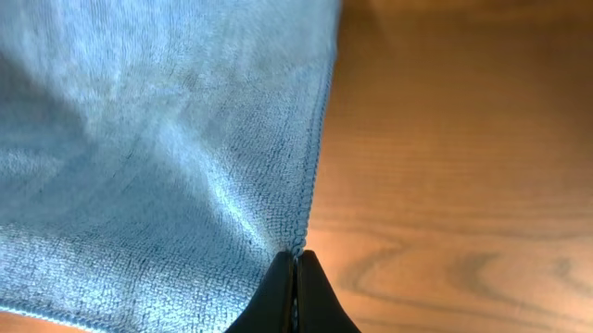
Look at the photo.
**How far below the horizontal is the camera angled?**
about 80 deg

